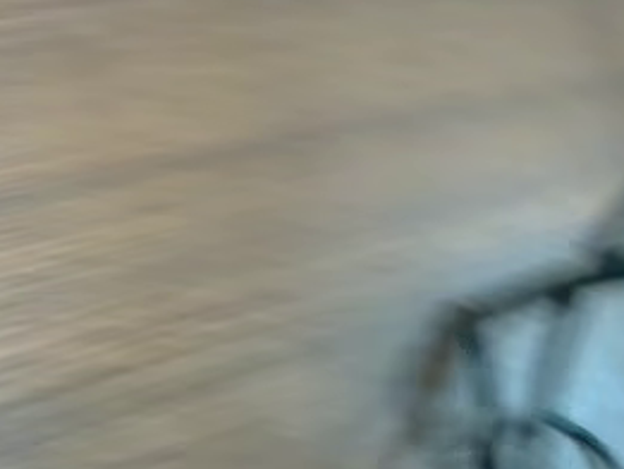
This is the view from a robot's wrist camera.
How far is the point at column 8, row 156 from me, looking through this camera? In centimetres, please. 23 centimetres.
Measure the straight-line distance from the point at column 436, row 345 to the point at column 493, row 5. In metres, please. Approximately 0.14 metres.
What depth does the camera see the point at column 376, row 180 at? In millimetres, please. Maybe 265 millimetres.
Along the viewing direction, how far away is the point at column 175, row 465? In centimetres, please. Around 22 centimetres.
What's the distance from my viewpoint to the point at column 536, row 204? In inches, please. Maybe 11 inches.
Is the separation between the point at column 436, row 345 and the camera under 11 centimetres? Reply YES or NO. NO
